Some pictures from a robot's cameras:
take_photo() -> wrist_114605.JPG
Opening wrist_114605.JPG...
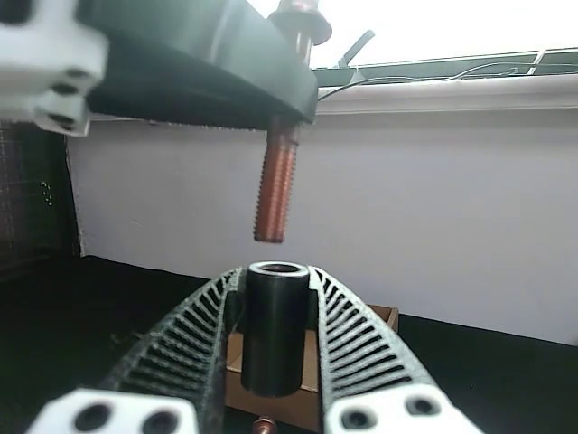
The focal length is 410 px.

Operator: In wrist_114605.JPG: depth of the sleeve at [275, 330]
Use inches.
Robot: 4.8
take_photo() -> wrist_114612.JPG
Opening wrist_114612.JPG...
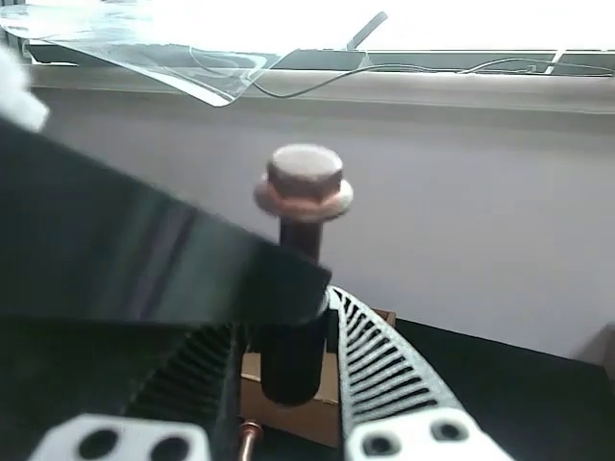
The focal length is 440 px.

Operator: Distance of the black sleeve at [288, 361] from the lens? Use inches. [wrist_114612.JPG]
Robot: 4.9
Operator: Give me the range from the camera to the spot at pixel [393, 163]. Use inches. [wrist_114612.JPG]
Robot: 19.2
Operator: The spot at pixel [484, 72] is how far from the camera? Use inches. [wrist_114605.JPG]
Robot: 23.4
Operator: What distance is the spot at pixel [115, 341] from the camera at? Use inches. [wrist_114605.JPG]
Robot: 18.9
